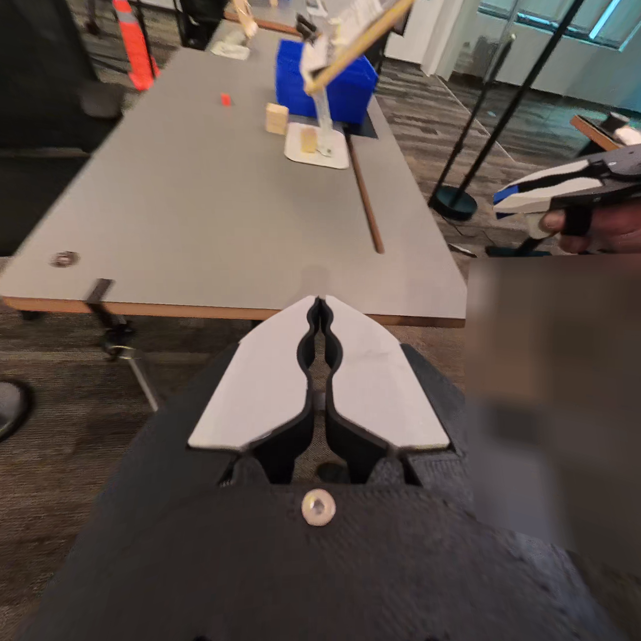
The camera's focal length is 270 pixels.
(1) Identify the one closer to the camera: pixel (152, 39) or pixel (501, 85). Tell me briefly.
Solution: Pixel (152, 39), it seems.
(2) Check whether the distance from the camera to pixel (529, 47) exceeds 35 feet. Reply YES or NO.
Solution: NO
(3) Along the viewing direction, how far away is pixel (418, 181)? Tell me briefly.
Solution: Roughly 8.0 feet.
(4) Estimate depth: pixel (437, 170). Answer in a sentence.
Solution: Pixel (437, 170) sits about 8.6 feet away.
